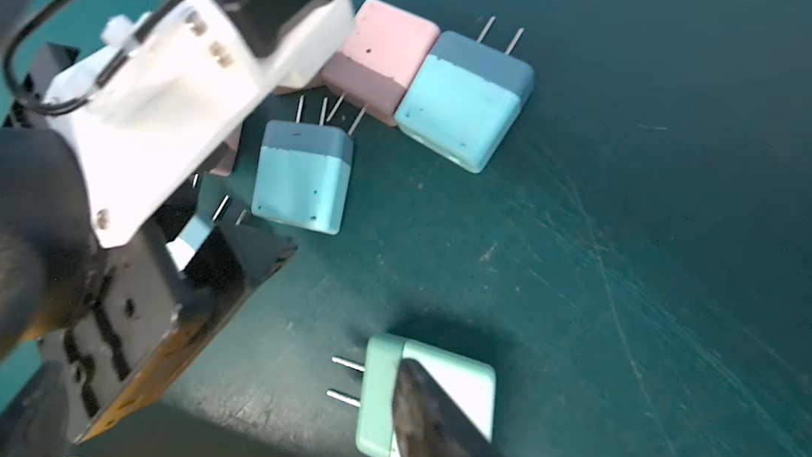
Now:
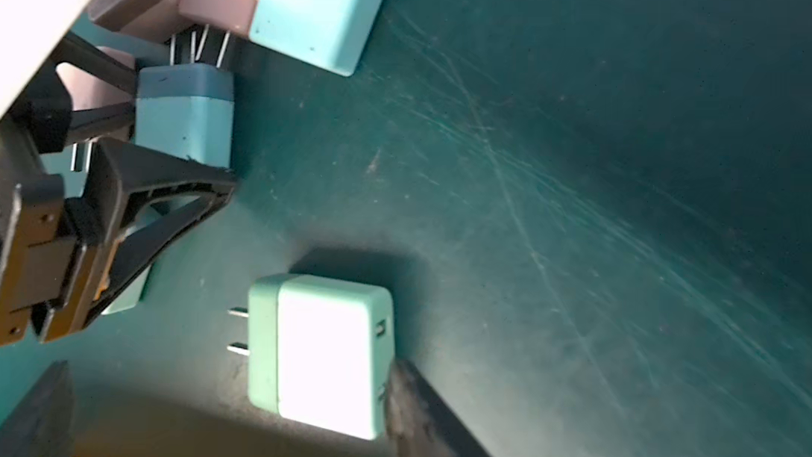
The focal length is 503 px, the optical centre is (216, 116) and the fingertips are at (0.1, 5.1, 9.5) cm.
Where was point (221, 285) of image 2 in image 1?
[314, 332]
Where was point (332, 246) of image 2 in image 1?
[437, 317]
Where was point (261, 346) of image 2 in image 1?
[374, 401]
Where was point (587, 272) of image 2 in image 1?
[680, 388]
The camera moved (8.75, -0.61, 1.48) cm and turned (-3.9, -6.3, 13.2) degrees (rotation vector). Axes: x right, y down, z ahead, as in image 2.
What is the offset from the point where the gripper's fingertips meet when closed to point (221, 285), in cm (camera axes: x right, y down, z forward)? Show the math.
In image 1: (314, 332)
Lens distortion: small
With the camera's turn undone = (314, 332) rotated by (3.9, 6.3, -13.2) degrees = (413, 265)
Disparity in x = 413 - 221 = 192 px
Pixels from centre = 413 - 216 = 197 px
Depth = (focal length * move right - pixels from centre * move ahead) / disparity = (503 * 8.75 - 197 * 1.48) / 192 = (4401.25 - 291.56) / 192 = 4109.69 / 192 = 21.4 cm
Right of the camera ~ 0.2 cm
Down from the camera ~ 6.7 cm
From the fingertips = (right, down, depth) - fingertips = (0.2, 6.7, 21.4) - (0.1, 5.1, 9.5) = (0.1, 1.6, 11.9) cm
If I closed now, would that point be between the fingertips? no
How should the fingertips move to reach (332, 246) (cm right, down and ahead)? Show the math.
In image 1: (437, 317)
Lens distortion: small
With the camera's turn undone = (437, 317) rotated by (3.9, 6.3, -13.2) degrees = (539, 226)
Disparity in x = 539 - 332 = 207 px
Pixels from centre = 539 - 216 = 323 px
Depth = (focal length * move right - pixels from centre * move ahead) / disparity = (503 * 8.75 - 323 * 1.48) / 207 = (4401.25 - 478.04) / 207 = 3923.21 / 207 = 19.0 cm
Right of the camera ~ 4.4 cm
Down from the camera ~ 4.5 cm
From the fingertips = (right, down, depth) - fingertips = (4.4, 4.5, 19.0) - (0.1, 5.1, 9.5) = (4.3, -0.6, 9.5) cm
If I closed now, would that point be between the fingertips? no
